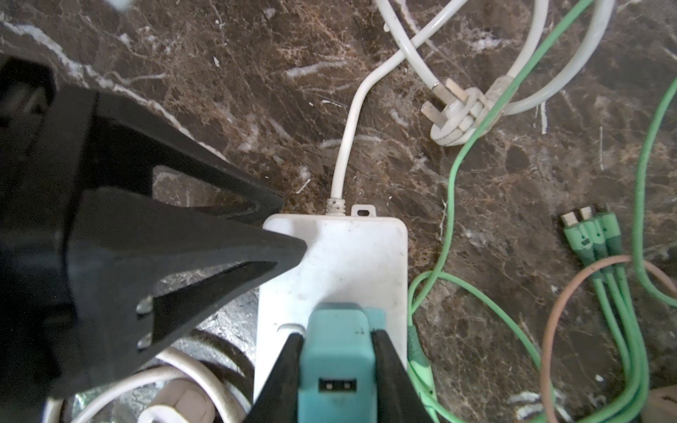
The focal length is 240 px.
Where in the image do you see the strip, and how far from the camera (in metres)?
(351, 256), 0.123 metres

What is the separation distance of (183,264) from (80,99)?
0.063m

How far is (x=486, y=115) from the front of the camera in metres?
0.128

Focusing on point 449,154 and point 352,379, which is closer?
point 352,379

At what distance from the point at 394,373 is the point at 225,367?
0.417ft

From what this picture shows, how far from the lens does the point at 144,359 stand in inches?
3.31

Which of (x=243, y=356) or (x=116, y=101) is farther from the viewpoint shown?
(x=243, y=356)

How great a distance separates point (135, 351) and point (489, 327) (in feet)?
0.580

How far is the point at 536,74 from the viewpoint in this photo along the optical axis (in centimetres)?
15.9

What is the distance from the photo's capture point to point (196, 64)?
16.6 centimetres

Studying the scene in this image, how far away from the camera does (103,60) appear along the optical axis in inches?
6.61

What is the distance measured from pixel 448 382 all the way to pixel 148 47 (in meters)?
0.290

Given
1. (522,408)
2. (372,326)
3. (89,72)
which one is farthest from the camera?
(89,72)

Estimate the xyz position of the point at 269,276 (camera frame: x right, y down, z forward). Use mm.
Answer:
(-32, 30, 111)

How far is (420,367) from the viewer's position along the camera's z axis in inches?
5.37

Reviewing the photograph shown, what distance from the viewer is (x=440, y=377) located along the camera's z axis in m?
0.146

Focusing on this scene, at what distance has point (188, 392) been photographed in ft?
0.438

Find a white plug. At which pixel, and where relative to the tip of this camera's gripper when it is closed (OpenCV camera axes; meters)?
(453, 117), offset (0.068, -0.100, 0.043)

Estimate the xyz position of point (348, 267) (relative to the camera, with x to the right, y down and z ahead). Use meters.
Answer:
(0.006, 0.028, 0.122)
